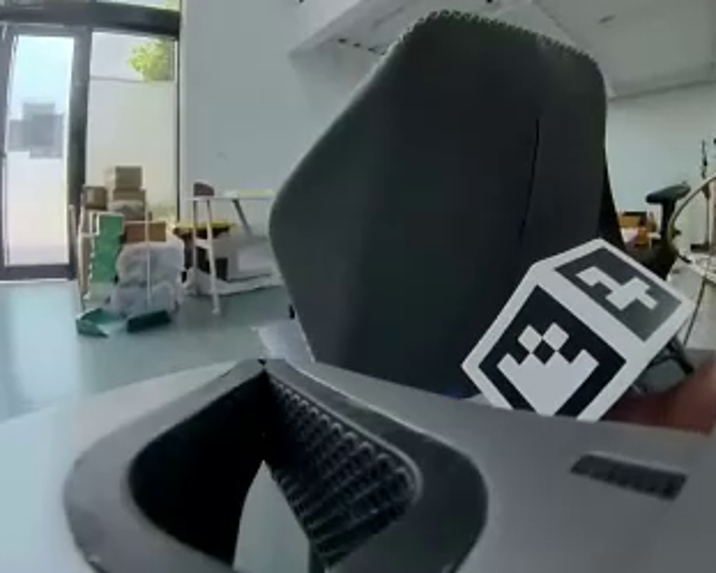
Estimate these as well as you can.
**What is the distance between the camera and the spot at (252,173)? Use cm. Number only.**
312.1

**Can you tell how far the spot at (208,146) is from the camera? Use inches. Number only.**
109.5

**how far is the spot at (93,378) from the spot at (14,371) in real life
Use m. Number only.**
0.362

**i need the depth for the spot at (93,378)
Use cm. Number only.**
116.4

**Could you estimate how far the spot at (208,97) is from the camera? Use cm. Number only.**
265.9

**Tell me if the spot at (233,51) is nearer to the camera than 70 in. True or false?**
false

